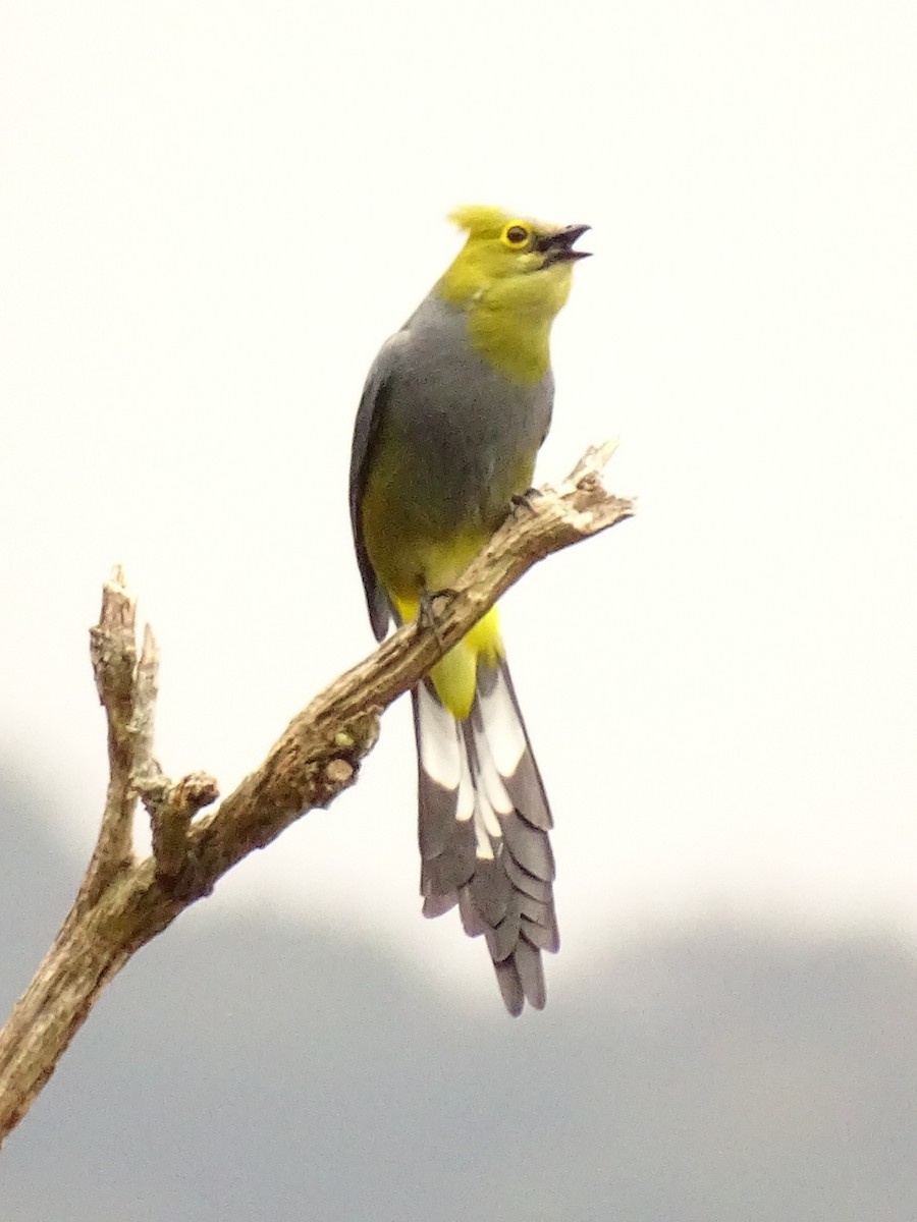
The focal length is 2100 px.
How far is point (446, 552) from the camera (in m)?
0.590
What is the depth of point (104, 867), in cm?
50.8
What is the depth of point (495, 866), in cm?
59.0
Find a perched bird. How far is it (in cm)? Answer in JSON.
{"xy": [423, 543], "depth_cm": 59.0}
